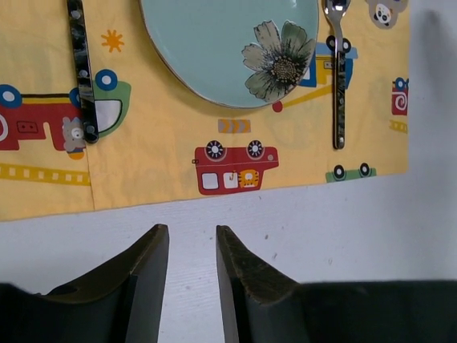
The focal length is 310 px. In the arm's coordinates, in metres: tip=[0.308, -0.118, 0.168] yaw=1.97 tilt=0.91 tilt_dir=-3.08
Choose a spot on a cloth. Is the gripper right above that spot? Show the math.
Cloth: pixel (19, 160)
Where the gripper would land: (130, 207)
Gap right in the picture ≈ -0.090 m
Gap up in the picture ≈ 0.041 m
Picture right, in the arm's axes = (cos(yaw), sin(yaw)) = (cos(1.97), sin(1.97)) = (-0.389, 0.921)
Picture up, in the arm's axes = (-sin(yaw), cos(yaw)) = (-0.921, -0.389)
Move = gap right × picture right + gap up × picture up = -0.090 × (-0.389, 0.921) + 0.041 × (-0.921, -0.389) = (-0.003, -0.099) m
New position = tip + move = (0.308, -0.118) + (-0.003, -0.099) = (0.305, -0.217) m
Length of the move = √((-0.003)² + (-0.099)²) = 0.099 m
Lined up (within 0.02 m)? 0.099 ≥ 0.02, so no
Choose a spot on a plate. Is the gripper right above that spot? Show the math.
Plate: pixel (240, 52)
Where the gripper would land: (130, 207)
Gap right in the picture ≈ 0.111 m
Gap up in the picture ≈ 0.155 m
Picture right, in the arm's axes = (cos(yaw), sin(yaw)) = (cos(1.97), sin(1.97)) = (-0.389, 0.921)
Picture up, in the arm's axes = (-sin(yaw), cos(yaw)) = (-0.921, -0.389)
Move = gap right × picture right + gap up × picture up = 0.111 × (-0.389, 0.921) + 0.155 × (-0.921, -0.389) = (-0.186, 0.042) m
New position = tip + move = (0.308, -0.118) + (-0.186, 0.042) = (0.122, -0.076) m
Length of the move = √((-0.186)² + 0.042²) = 0.191 m
Lined up (within 0.02 m)? 0.191 ≥ 0.02, so no
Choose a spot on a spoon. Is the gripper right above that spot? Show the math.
Spoon: pixel (340, 76)
Where the gripper would land: (130, 207)
Gap right in the picture ≈ 0.250 m
Gap up in the picture ≈ 0.150 m
Picture right, in the arm's axes = (cos(yaw), sin(yaw)) = (cos(1.97), sin(1.97)) = (-0.389, 0.921)
Picture up, in the arm's axes = (-sin(yaw), cos(yaw)) = (-0.921, -0.389)
Move = gap right × picture right + gap up × picture up = 0.250 × (-0.389, 0.921) + 0.150 × (-0.921, -0.389) = (-0.235, 0.172) m
New position = tip + move = (0.308, -0.118) + (-0.235, 0.172) = (0.073, 0.054) m
Length of the move = √((-0.235)² + 0.172²) = 0.291 m
Lined up (within 0.02 m)? 0.291 ≥ 0.02, so no
